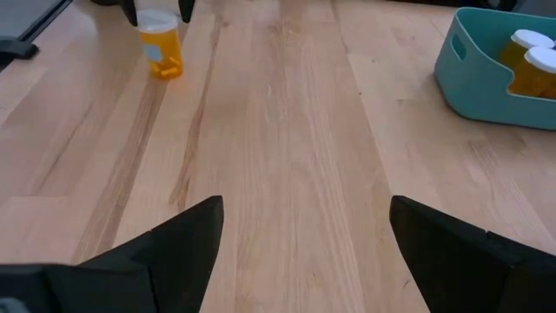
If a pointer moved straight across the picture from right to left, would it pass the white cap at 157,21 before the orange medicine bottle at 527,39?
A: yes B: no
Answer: B
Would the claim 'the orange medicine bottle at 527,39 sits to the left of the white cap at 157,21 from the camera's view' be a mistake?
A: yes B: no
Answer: A
